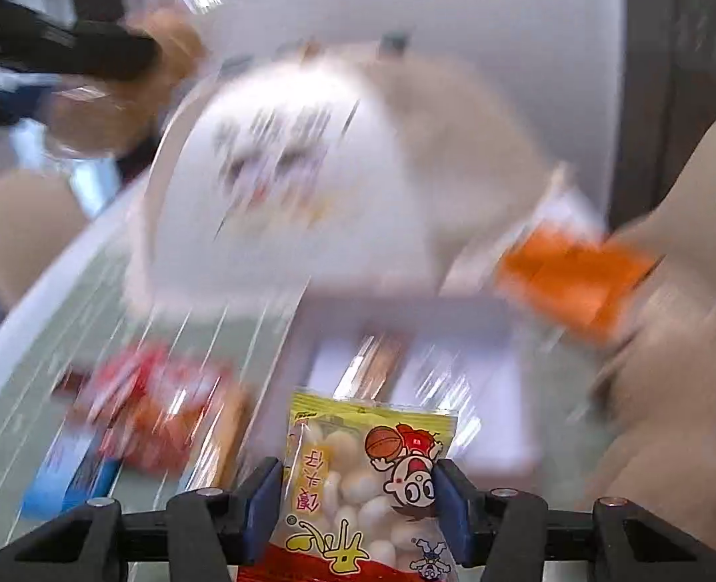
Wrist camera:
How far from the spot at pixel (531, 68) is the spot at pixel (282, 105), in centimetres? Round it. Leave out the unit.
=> 166
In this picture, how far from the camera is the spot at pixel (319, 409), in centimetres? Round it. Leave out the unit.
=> 14
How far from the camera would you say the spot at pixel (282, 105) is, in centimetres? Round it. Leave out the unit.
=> 59
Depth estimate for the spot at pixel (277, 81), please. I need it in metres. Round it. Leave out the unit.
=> 0.63
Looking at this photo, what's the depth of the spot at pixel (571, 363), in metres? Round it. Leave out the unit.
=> 0.44
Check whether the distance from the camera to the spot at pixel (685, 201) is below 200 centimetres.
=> Yep.
